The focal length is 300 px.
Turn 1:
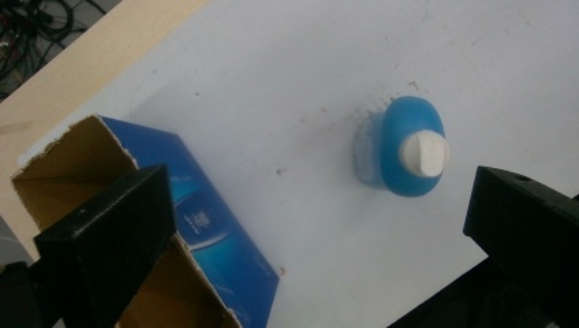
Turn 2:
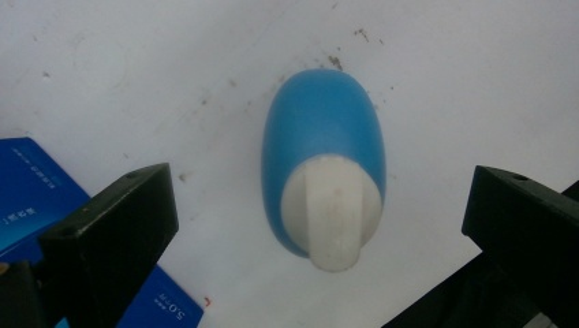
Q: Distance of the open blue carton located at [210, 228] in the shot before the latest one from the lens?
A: 31.4cm.
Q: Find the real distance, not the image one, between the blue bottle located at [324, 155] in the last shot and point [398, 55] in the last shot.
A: 20.5cm.
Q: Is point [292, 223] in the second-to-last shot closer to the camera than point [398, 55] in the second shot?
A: No.
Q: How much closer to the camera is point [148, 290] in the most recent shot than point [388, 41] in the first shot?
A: 11.9cm.
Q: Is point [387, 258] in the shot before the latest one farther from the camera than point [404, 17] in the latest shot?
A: Yes.
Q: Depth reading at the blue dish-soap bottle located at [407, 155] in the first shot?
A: 21.1cm.
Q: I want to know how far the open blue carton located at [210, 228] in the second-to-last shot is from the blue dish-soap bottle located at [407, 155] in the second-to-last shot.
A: 21.0cm.
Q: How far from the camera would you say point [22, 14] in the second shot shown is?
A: 26.3cm.
